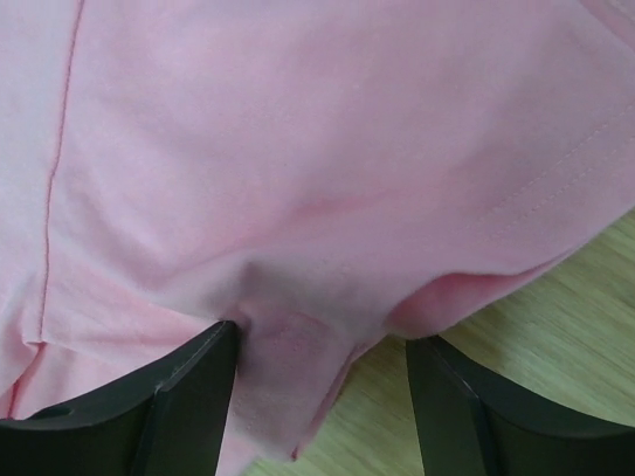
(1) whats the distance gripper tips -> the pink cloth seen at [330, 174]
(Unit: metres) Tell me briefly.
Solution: I estimate 0.051 metres.
